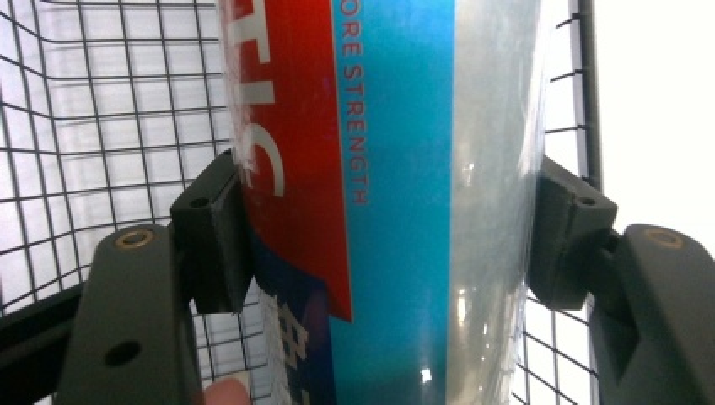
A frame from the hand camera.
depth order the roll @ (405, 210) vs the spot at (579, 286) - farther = the spot at (579, 286)
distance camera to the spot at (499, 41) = 5.8cm
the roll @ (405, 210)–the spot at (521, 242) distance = 3.1cm
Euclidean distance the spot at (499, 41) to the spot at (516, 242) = 3.9cm
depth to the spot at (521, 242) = 7.7cm
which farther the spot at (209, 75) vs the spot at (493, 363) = the spot at (209, 75)
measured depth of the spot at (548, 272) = 8.6cm
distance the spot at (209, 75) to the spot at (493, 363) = 12.7cm
